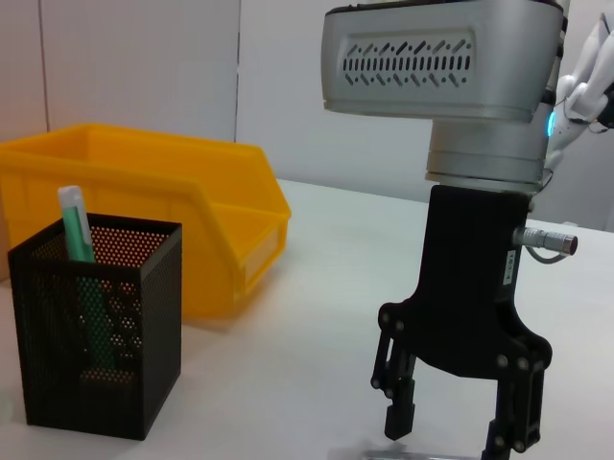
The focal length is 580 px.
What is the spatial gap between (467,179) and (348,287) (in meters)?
0.31

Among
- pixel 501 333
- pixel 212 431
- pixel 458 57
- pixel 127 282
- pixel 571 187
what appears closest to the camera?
pixel 458 57

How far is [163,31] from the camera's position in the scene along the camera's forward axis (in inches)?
27.15

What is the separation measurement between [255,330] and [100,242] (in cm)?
14.8

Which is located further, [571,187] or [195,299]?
[571,187]

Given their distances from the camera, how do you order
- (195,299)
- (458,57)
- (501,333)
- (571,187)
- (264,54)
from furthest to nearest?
(571,187), (264,54), (195,299), (501,333), (458,57)

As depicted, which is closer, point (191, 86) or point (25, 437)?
point (25, 437)

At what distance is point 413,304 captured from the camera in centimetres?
28.8

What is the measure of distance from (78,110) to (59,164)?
0.15 m

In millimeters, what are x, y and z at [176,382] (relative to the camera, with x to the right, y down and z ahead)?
(-84, 101, 395)

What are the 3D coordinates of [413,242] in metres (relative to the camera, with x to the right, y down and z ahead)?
(0.132, 0.012, 0.686)

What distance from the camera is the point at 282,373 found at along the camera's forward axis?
41.4cm

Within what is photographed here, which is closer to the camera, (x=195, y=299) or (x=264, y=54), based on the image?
(x=195, y=299)

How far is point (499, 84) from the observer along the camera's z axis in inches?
8.79

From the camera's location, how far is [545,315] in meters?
0.54

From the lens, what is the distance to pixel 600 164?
2.46m

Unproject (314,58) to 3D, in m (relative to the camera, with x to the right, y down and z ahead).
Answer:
(0.020, -0.255, 0.860)

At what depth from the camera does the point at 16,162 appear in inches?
17.93

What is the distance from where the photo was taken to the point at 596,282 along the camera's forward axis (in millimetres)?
617

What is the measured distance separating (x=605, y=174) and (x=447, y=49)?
255.8cm

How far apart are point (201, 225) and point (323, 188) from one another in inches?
18.20

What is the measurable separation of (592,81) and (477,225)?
1.75 m

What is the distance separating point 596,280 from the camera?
0.62 metres
